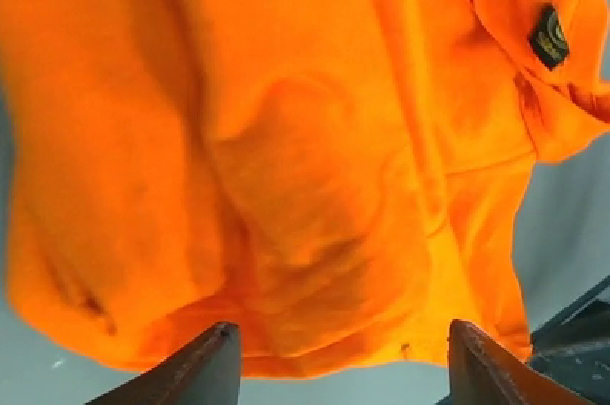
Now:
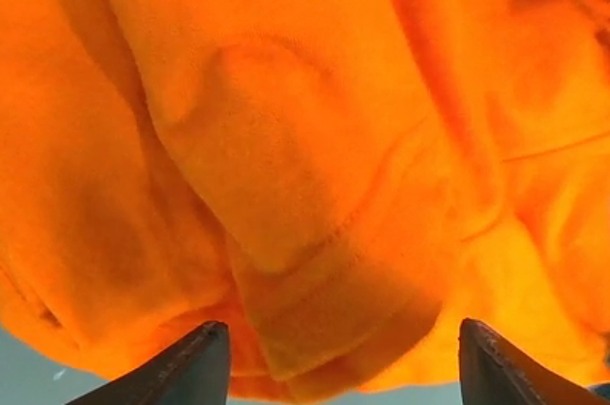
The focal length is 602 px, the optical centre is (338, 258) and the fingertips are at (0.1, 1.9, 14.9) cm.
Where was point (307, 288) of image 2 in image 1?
[328, 280]
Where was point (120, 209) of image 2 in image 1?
[161, 209]
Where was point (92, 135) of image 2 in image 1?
[145, 145]
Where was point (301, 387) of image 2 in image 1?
[312, 362]
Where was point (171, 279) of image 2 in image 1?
[188, 273]
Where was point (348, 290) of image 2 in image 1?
[365, 281]
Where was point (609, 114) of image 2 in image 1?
[519, 142]
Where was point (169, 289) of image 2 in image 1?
[187, 281]
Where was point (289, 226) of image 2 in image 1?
[317, 229]
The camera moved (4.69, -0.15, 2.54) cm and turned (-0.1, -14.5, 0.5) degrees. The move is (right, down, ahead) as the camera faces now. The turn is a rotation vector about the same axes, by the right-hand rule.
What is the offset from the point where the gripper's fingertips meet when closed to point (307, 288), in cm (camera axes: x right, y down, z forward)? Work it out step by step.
Same point in image 1: (328, 280)
Lens distortion: small
Without the rotation = (328, 280) rotated by (0.1, 14.5, -0.5) degrees = (483, 279)
Parallax in x = 483 - 307 = 176 px
Pixels from centre = 483 - 338 = 145 px
Depth = (focal length × move right - pixels from centre × move ahead) / parallax = (602 × 4.69 - 145 × 2.54) / 176 = (2823.38 - 368.3) / 176 = 2455.08 / 176 = 13.9 cm
Right of the camera = (x - centre x) × depth / focal length = (307 - 338) × 13.9 / 602 = -0.7 cm
Down from the camera = (y - centre y) × depth / focal length = (288 - 258) × 13.9 / 602 = 0.7 cm
Offset = (right, down, depth) - fingertips = (-0.7, 0.7, 13.9) - (0.1, 1.9, 14.9) = (-0.8, -1.2, -1.0) cm
Between the fingers? maybe
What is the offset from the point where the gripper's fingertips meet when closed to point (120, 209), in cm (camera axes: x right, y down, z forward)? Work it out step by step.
Same point in image 1: (161, 209)
Lens distortion: small
Without the rotation = (161, 209) rotated by (0.1, 14.5, -0.5) degrees = (318, 211)
Parallax in x = 318 - 120 = 198 px
Pixels from centre = 318 - 338 = -20 px
Depth = (focal length × move right - pixels from centre × move ahead) / parallax = (602 × 4.69 - (-20) × 2.54) / 198 = (2823.38 - (-50.8)) / 198 = 2874.18 / 198 = 14.5 cm
Right of the camera = (x - centre x) × depth / focal length = (120 - 338) × 14.5 / 602 = -5.3 cm
Down from the camera = (y - centre y) × depth / focal length = (209 - 258) × 14.5 / 602 = -1.2 cm
Offset = (right, down, depth) - fingertips = (-5.3, -1.2, 14.5) - (0.1, 1.9, 14.9) = (-5.4, -3.1, -0.4) cm
Between the fingers? no
